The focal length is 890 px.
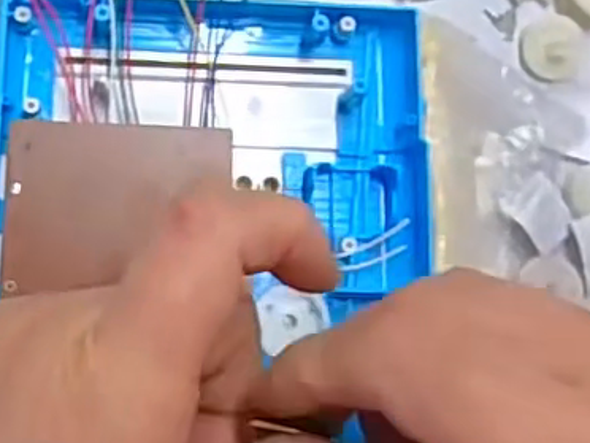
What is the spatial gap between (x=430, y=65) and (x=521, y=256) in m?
0.078

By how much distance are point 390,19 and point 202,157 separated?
0.075 meters

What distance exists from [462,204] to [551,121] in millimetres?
58

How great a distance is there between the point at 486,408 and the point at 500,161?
17.2cm

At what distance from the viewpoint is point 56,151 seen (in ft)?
0.864

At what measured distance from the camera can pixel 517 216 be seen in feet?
1.055

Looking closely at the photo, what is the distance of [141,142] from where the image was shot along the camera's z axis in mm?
269

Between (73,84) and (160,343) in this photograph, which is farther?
(73,84)

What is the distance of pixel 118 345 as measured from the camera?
0.166 meters

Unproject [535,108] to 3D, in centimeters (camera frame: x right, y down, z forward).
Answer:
(8.4, -4.0, 32.3)

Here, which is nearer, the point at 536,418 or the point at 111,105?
the point at 536,418

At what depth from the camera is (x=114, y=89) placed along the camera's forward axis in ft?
0.878

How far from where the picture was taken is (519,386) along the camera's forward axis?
16.5 centimetres

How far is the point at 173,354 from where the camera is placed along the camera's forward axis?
165 mm

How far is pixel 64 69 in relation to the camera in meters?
0.267

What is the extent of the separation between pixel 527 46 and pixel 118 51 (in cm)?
15.7

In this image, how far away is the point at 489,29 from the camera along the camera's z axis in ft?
1.109

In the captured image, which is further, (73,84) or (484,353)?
(73,84)

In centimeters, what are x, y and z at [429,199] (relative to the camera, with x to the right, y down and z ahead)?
(4.1, -0.7, 28.2)

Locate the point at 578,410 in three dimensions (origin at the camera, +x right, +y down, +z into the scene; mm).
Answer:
(48, 32, 161)

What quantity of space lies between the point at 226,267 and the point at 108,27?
124 mm
